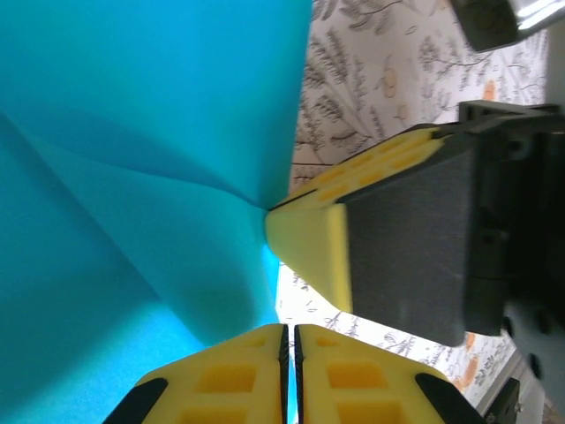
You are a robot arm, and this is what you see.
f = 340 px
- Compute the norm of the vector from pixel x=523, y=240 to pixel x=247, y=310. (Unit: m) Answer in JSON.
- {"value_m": 0.089}
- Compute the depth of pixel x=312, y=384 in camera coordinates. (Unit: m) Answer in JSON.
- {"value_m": 0.061}
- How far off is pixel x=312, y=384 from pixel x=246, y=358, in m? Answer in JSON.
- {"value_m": 0.016}
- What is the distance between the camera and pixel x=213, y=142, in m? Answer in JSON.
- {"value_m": 0.108}
